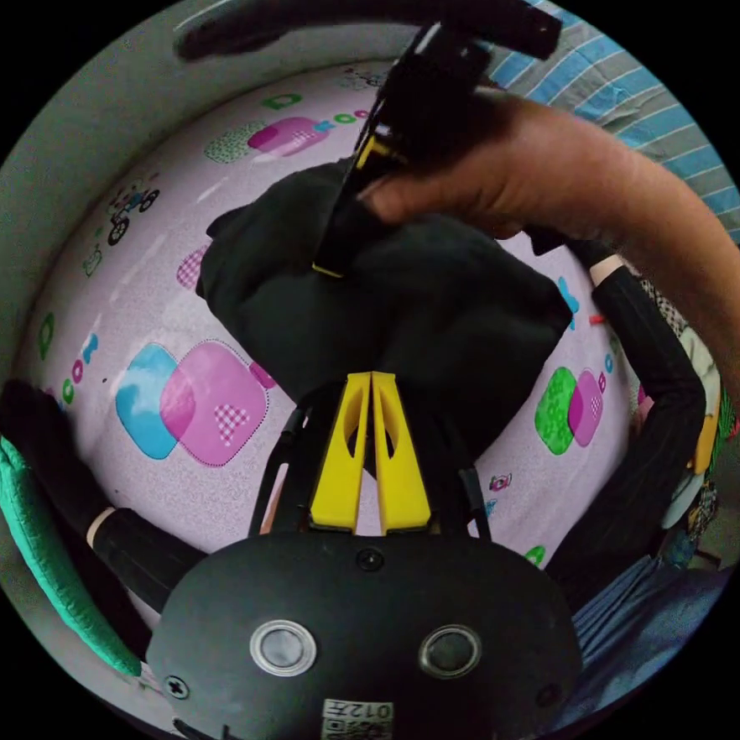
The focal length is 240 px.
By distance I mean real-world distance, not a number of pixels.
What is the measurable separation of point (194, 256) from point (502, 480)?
1.776ft

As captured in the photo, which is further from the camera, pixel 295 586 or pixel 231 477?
pixel 231 477

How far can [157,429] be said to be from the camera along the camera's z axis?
8.78 inches

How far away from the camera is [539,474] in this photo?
308 millimetres

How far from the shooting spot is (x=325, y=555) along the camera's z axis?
45 mm

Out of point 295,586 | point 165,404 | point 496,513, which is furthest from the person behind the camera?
point 496,513

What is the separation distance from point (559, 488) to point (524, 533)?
10.5 cm

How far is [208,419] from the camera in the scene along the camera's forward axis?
0.780 ft

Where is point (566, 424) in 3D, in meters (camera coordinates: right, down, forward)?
(0.351, 0.092, 0.325)

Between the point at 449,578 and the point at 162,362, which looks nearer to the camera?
the point at 449,578

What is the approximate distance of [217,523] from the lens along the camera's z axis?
0.23 m

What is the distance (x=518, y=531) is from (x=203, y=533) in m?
0.49

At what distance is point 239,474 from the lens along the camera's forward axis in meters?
0.24

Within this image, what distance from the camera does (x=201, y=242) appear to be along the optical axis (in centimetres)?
24.8

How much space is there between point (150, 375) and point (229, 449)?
0.15m

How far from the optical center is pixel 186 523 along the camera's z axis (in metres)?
0.22

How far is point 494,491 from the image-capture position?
0.29 metres

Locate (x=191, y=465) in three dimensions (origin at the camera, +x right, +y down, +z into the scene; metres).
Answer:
(-0.224, 0.117, 0.229)

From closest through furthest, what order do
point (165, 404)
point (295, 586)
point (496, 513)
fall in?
point (295, 586) < point (165, 404) < point (496, 513)

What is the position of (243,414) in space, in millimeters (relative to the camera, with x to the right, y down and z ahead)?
(-146, 50, 245)

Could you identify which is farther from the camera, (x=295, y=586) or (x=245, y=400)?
(x=245, y=400)

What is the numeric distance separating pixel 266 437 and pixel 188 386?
0.12 m

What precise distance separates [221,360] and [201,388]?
4.2cm
